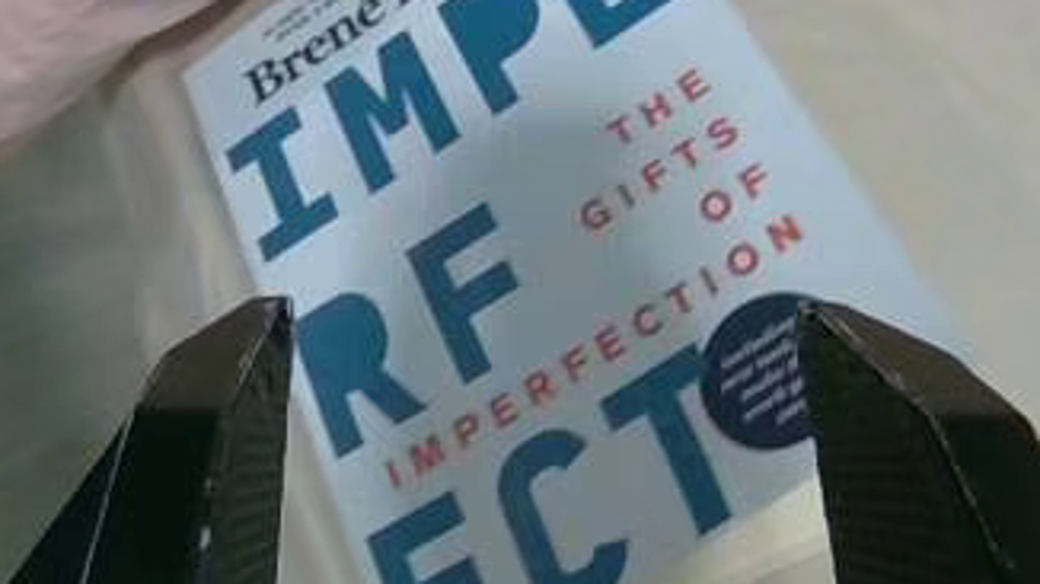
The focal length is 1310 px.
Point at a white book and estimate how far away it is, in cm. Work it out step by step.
Location: (518, 218)
Edges: (304, 431), (788, 93)
Size in pixels = √((788 − 304)² + (431 − 93)²) = 590 px
Real size ≈ 14.4 cm
Distance from the camera = focal length × real size / size in pixels = 1310 × 14.4 / 590 = 32.0 cm
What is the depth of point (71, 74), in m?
0.363
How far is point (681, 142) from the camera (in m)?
0.307
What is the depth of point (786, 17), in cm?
37.7
